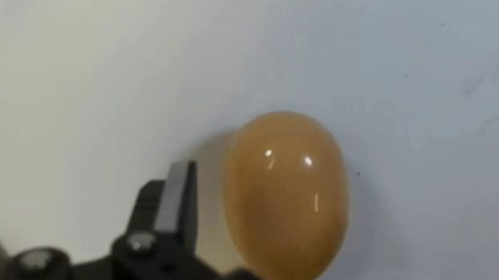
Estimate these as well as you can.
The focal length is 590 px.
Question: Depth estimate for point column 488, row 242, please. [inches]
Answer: Along the camera's viewing axis, point column 488, row 242 is 9.6 inches out.

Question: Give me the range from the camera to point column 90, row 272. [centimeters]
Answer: The distance from the camera to point column 90, row 272 is 11.5 centimeters.

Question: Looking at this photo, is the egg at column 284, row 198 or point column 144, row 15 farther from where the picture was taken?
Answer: Between the egg at column 284, row 198 and point column 144, row 15, the more distant from the lens is point column 144, row 15.

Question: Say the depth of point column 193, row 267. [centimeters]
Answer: In camera coordinates, point column 193, row 267 has a depth of 10.9 centimeters.

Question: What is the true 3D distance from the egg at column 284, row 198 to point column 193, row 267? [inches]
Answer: The distance from the egg at column 284, row 198 to point column 193, row 267 is 3.1 inches.

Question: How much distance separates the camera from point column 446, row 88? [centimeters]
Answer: The range from the camera to point column 446, row 88 is 23.1 centimeters.

